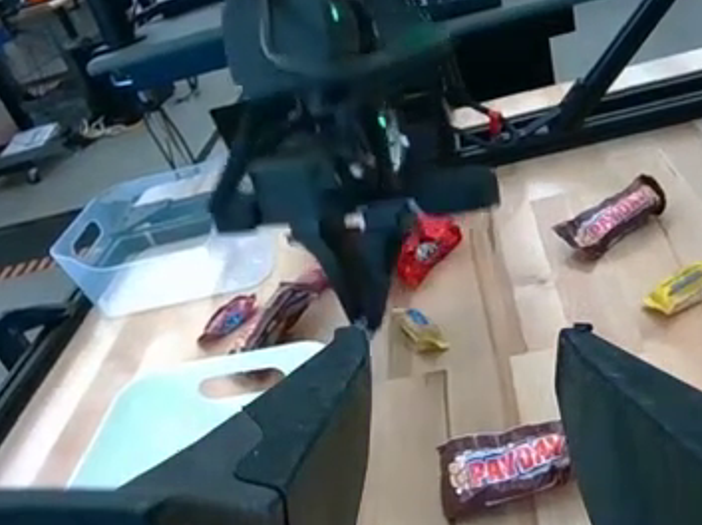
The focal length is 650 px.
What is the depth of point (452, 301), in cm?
50.2
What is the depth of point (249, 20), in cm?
32.8
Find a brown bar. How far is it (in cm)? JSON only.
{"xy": [506, 462], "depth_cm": 33.7}
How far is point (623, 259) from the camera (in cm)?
48.9
